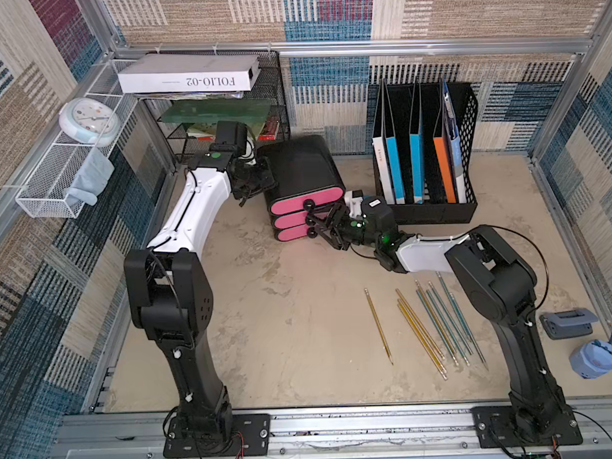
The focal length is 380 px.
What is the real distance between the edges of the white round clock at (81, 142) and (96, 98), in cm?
10.0
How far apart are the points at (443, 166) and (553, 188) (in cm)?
50.5
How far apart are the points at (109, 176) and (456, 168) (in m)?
0.744
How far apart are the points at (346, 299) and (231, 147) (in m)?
0.463
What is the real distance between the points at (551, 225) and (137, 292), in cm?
103.2
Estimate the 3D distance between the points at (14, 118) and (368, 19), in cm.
74.7
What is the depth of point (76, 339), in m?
0.817
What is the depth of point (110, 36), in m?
0.915
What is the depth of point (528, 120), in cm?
117.9
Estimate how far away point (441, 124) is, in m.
0.880
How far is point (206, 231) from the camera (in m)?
0.581
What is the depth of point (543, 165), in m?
1.249
